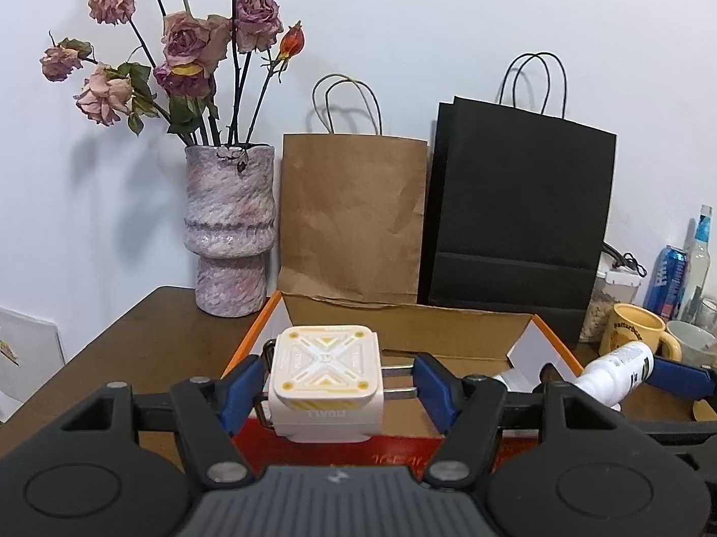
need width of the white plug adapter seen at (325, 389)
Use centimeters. 4.0 cm
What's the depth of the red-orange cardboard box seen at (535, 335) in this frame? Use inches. 16.4 in
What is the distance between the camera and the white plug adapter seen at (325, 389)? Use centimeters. 12.6 cm
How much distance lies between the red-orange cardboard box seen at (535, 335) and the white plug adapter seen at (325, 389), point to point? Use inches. 15.1 in
